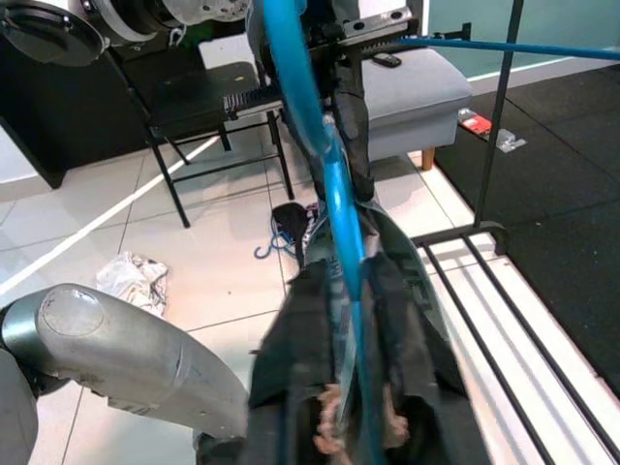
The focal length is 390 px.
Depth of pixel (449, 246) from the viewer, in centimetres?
109.7 cm
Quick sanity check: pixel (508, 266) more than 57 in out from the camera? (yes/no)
no
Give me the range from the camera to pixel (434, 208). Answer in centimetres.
122.4 cm
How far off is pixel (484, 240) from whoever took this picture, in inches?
42.4 in
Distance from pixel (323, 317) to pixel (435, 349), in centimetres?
2.2 cm
